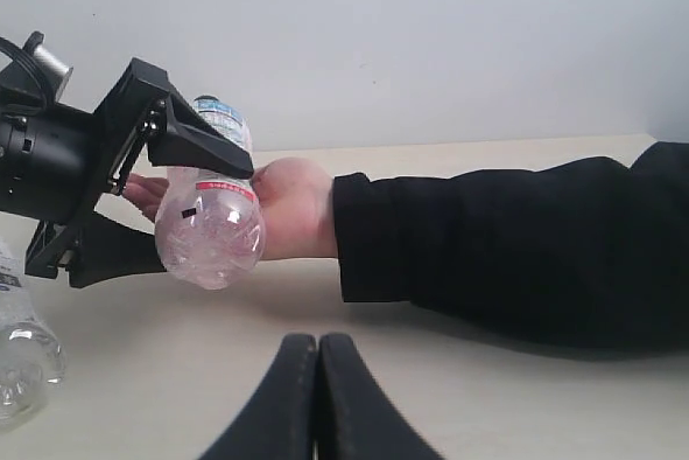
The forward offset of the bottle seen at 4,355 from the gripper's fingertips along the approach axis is 185 mm.
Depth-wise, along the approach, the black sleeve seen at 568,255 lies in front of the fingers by 210 mm.
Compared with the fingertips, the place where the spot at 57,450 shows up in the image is lower.
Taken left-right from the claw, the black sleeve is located 151 mm right.
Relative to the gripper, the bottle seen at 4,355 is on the left.
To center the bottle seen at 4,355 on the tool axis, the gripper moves 177 mm left and 118 mm down.
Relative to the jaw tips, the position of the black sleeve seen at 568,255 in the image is higher.
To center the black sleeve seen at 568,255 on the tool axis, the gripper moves 151 mm right and 68 mm down.
